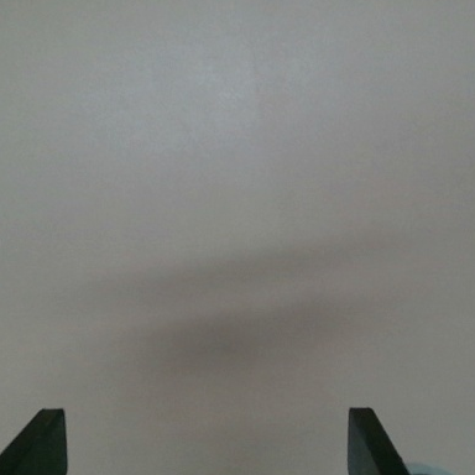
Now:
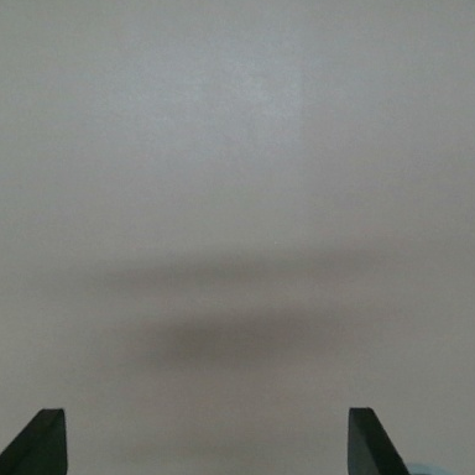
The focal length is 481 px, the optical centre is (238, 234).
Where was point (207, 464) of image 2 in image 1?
[207, 452]
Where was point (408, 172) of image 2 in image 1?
[371, 137]
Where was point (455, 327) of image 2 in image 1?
[438, 287]
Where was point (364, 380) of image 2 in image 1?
[353, 351]
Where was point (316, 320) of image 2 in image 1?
[297, 297]
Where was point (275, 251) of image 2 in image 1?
[247, 232]
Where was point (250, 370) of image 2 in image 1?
[238, 354]
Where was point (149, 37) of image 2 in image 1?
[94, 33]
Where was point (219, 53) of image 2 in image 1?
[166, 41]
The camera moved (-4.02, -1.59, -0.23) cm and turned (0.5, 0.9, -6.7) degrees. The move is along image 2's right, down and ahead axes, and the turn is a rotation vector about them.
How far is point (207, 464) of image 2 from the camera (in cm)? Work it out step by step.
Match in image 1: (207, 452)
Lens distortion: small
Corrected for the turn = (207, 452) rotated by (-0.5, -0.9, 6.7) degrees = (174, 452)
Disparity in x = 174 − 207 = -33 px
Pixels from centre = 174 − 238 = -64 px
Depth = (focal length × move right − pixels from centre × move ahead) / disparity = (481 × (-4.02) − (-64) × (-0.23)) / (-33) = (-1933.62 − 14.72) / (-33) = -1948.34 / (-33) = 59.0 cm
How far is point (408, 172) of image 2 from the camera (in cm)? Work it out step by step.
Match in image 1: (371, 137)
Lens distortion: small
Corrected for the turn = (371, 137) rotated by (-0.5, -0.9, 6.7) degrees = (373, 157)
Disparity in x = 373 − 408 = -35 px
Pixels from centre = 373 − 238 = 135 px
Depth = (focal length × move right − pixels from centre × move ahead) / disparity = (481 × (-4.02) − 135 × (-0.23)) / (-35) = (-1933.62 − (-31.05)) / (-35) = -1902.57 / (-35) = 54.4 cm
